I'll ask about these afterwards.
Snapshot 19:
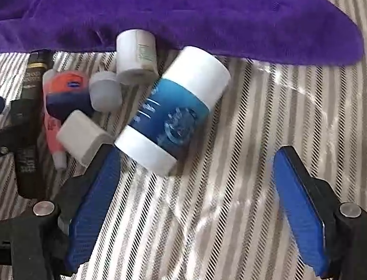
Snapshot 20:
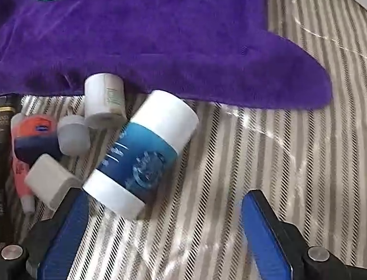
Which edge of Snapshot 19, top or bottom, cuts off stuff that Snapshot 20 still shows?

Top.

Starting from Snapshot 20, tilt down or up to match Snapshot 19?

Down.

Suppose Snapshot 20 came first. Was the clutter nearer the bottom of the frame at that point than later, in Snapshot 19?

Yes.

